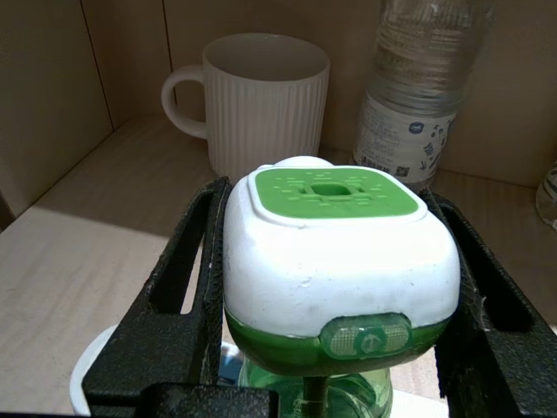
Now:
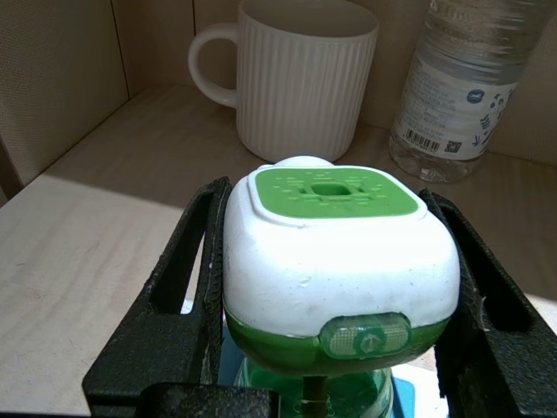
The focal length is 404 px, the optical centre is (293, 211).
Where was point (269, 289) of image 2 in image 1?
moved
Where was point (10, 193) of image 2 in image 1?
[4, 225]
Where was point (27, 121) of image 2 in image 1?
[16, 161]
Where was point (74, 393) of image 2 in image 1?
[56, 403]
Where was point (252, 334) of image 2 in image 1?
on the gripper
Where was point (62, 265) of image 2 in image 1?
[47, 289]
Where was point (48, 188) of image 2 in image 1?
[36, 219]
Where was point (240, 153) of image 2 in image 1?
[212, 180]
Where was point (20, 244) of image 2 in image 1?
[11, 271]
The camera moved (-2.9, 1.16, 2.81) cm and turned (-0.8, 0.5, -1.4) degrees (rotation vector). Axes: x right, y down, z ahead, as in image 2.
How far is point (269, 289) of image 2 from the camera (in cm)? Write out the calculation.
Match in image 1: it moved, so can't triangulate
Depth ≈ 7.2 cm
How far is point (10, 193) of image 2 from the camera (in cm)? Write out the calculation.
Match in image 1: (4, 225)
Lens distortion: small
Without the rotation = (4, 225) rotated by (0.8, -0.5, 1.4) degrees = (-1, 212)
Shift in y = 212 - 193 = 19 px
Pixels from centre = 212 - 211 = 1 px
Depth = (focal length * move down - pixels from centre * move ahead) / shift = (404 * 1.16 - 1 * 2.81) / 19 = (468.64 - 2.81) / 19 = 465.83 / 19 = 24.5 cm
